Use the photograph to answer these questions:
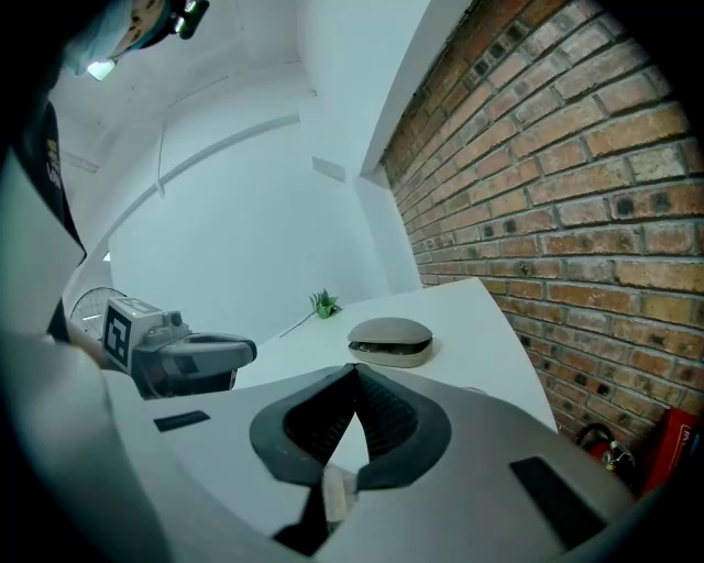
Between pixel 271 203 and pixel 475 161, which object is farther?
pixel 271 203

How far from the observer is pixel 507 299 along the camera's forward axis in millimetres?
405

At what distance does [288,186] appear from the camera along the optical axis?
93.8 centimetres

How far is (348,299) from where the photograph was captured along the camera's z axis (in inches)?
39.32

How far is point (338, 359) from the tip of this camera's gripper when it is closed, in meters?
0.26

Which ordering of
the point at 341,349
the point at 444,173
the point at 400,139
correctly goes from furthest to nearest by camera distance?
the point at 400,139, the point at 444,173, the point at 341,349

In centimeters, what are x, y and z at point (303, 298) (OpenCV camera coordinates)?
(-30.3, 10.1, 98.0)

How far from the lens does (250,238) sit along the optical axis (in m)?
0.93

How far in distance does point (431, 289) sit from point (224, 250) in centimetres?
120.1

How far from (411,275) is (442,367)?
30.56 inches

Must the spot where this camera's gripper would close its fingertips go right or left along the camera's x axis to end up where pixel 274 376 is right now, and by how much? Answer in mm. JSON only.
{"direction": "left", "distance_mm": 179}

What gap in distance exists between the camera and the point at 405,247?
92.2cm

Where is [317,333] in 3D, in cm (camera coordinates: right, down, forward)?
(-12.1, 17.6, 54.4)

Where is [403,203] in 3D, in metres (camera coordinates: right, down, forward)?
(0.270, -0.421, 0.828)

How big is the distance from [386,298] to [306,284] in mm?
515

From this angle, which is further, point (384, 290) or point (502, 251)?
point (384, 290)

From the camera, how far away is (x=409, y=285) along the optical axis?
943 millimetres

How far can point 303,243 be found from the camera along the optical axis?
96.3 cm

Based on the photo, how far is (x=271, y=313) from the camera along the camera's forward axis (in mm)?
968

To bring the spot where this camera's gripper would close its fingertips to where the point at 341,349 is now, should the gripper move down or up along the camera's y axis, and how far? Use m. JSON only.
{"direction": "down", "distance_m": 0.109}

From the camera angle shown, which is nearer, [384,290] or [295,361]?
[295,361]

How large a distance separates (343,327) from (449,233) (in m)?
0.53

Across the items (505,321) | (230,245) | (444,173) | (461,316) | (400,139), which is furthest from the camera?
(230,245)

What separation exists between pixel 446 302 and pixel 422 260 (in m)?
0.47

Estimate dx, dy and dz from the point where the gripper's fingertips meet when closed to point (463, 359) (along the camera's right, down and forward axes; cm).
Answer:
(17.0, 6.1, 10.0)

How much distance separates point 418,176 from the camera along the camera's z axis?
0.62m

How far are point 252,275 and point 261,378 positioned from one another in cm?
77.4
